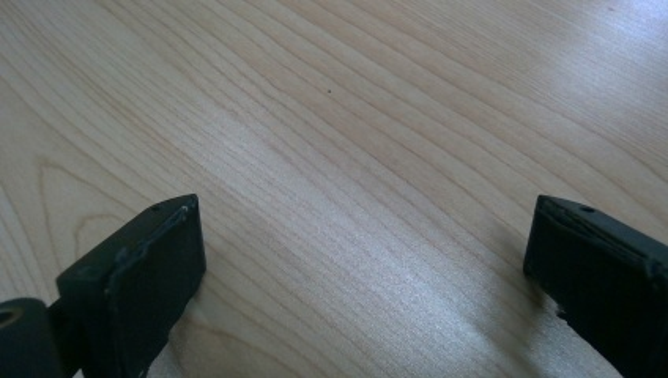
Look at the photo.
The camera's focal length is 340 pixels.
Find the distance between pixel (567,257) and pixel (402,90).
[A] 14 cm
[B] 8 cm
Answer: [B] 8 cm
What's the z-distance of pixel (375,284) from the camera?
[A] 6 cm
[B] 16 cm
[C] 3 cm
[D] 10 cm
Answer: [D] 10 cm
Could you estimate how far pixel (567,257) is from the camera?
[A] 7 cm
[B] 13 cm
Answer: [A] 7 cm
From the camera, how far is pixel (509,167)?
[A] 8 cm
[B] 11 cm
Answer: [B] 11 cm
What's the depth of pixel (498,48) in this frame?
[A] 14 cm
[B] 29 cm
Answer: [A] 14 cm
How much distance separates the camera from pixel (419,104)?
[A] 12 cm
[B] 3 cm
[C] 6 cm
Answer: [A] 12 cm
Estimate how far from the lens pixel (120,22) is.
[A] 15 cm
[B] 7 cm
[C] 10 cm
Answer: [A] 15 cm
